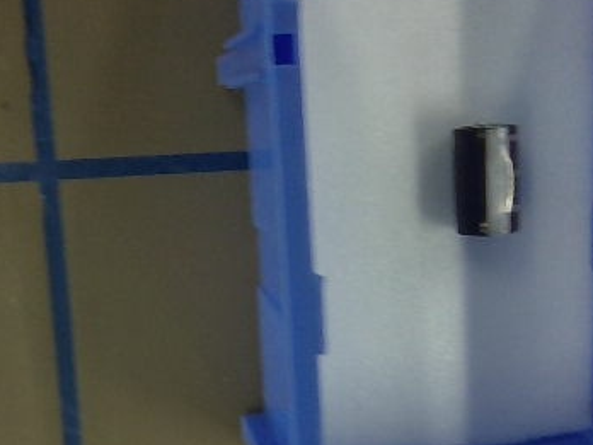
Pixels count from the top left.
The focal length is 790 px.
Q1. Guess how far the spot at (109, 237) is from the lens.
A1. around 40.3 cm

Q2. i need the depth for the spot at (580, 302)
A2. around 45.5 cm

Q3. What is the distance between the camera and the spot at (50, 261)?
A3. around 39.8 cm

Q4. Estimate the distance from the camera to the spot at (363, 324).
A4. around 43.1 cm

Q5. The spot at (273, 437) — depth?
A5. around 40.4 cm

Q6. the depth at the spot at (232, 101)?
A6. around 40.7 cm

Q7. What is the true 3D distance from the spot at (580, 302) to the spot at (273, 437)?
A7. around 18.9 cm

Q8. depth from camera for the spot at (237, 398)
A8. around 42.9 cm

